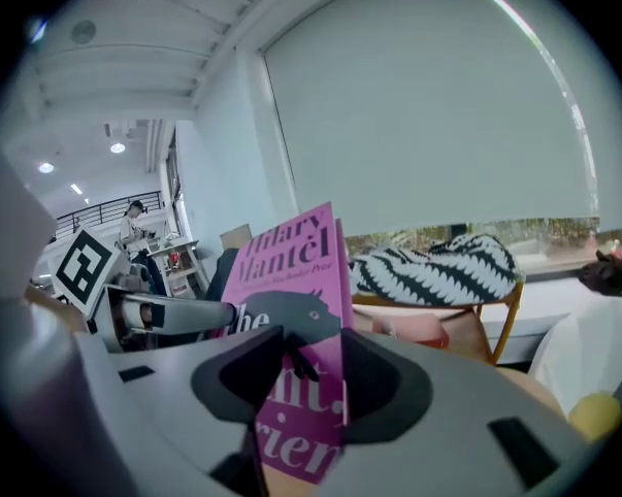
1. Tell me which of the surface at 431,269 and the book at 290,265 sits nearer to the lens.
Closer: the book at 290,265
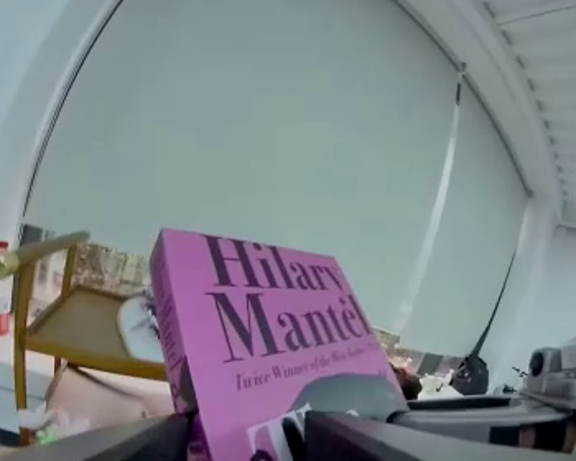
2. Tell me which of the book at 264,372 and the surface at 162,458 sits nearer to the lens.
Closer: the surface at 162,458
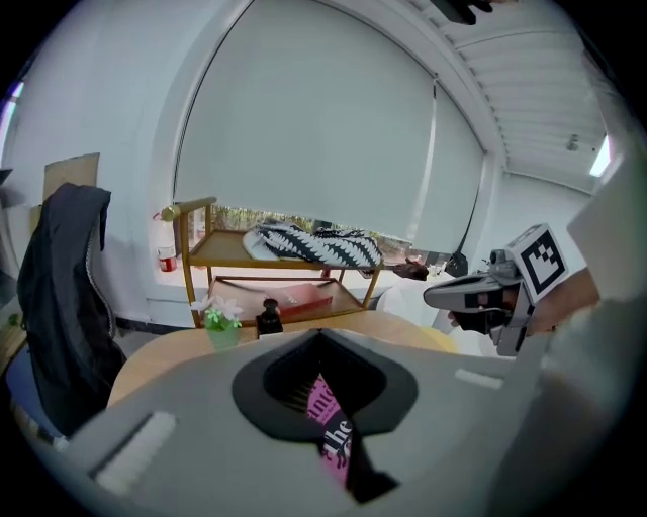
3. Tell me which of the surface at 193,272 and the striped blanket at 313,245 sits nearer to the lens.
Closer: the striped blanket at 313,245
